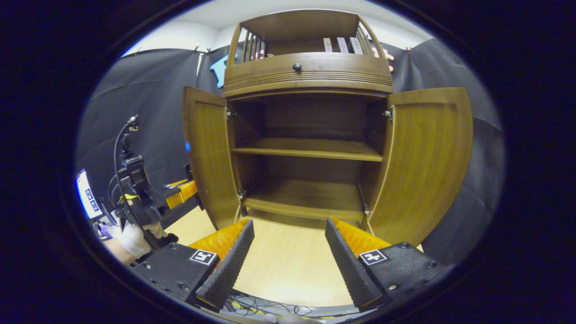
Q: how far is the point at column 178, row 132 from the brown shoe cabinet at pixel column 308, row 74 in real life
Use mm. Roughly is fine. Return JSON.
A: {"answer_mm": 963}
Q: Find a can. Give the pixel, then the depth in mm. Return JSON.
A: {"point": null, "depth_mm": null}
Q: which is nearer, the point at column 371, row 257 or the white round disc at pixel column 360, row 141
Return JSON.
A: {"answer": null}
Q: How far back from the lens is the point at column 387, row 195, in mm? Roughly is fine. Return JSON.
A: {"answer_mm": 344}
